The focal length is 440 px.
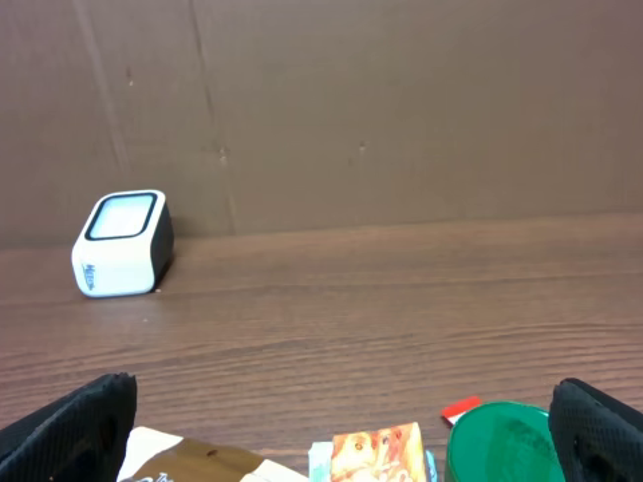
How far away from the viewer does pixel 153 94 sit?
0.58 m

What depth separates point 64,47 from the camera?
0.56 meters

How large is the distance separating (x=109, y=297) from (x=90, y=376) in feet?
0.47

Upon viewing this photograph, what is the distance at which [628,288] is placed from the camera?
42.6 centimetres

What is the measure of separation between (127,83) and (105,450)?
58.3cm

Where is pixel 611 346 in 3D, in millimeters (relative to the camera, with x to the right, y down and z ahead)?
(246, 89, 353)

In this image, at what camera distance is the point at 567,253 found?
500 millimetres

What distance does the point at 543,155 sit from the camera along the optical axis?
0.58 m

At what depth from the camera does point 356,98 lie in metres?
0.56

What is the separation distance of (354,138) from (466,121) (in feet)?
0.49

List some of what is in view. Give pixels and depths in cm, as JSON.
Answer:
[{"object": "orange packet", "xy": [375, 457], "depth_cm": 23.0}, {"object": "green lid", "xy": [503, 439], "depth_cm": 19.4}, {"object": "scanner", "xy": [125, 241], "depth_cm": 49.8}, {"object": "brown cardboard wall", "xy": [456, 107], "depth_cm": 56.0}]

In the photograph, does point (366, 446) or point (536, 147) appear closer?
point (366, 446)

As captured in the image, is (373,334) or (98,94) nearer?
(373,334)

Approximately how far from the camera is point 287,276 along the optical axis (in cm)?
51.9

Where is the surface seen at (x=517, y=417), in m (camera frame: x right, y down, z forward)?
(0.094, 0.084, 0.202)

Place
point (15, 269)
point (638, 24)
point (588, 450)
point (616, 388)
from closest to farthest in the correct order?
point (588, 450), point (616, 388), point (638, 24), point (15, 269)

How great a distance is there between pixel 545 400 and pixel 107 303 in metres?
0.45

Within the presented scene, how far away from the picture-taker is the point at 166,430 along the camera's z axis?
0.33 metres
